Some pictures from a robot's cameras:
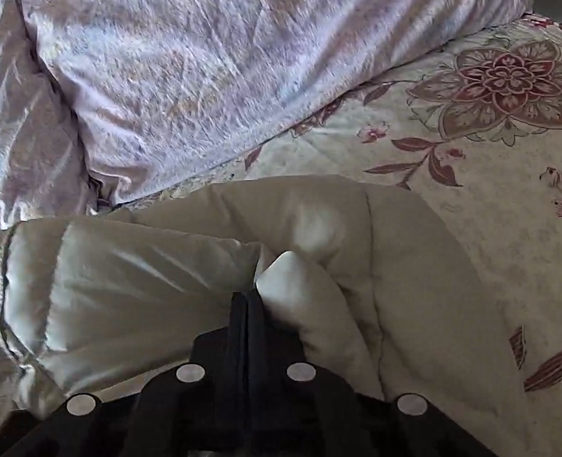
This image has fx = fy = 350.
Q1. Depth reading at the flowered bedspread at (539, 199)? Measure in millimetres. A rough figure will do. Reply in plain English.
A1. 175mm.

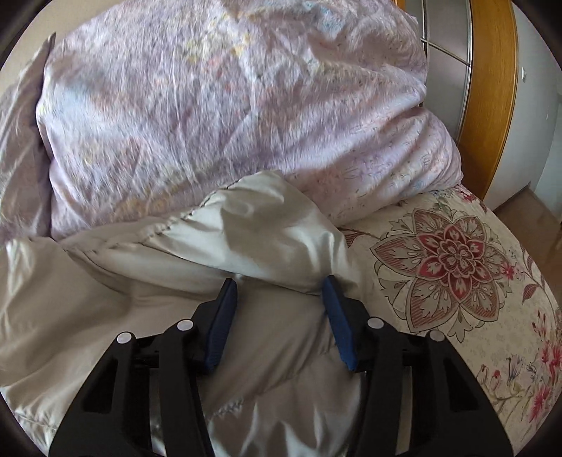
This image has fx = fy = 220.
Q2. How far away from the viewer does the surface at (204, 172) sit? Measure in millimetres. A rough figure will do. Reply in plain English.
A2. Estimated at 161mm.

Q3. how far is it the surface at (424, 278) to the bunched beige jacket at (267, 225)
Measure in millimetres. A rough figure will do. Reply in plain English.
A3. Close to 147mm.

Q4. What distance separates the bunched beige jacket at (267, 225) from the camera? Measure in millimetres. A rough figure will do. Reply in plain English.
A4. Maybe 121mm.

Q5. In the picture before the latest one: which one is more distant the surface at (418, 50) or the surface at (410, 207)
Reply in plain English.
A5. It would be the surface at (418, 50).

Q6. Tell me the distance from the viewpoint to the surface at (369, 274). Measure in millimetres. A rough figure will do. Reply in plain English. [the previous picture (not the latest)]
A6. It's about 118mm away.

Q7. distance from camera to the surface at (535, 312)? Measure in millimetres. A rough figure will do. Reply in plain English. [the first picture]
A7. 140mm.

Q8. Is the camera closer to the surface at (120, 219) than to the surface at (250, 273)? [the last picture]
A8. No

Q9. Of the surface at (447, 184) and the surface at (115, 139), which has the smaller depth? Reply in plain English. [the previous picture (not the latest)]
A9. the surface at (447, 184)

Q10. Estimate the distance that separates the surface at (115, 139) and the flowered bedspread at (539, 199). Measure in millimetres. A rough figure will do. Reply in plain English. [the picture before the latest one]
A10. Approximately 404mm.

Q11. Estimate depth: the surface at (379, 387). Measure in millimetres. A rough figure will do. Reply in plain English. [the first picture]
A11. About 94mm.

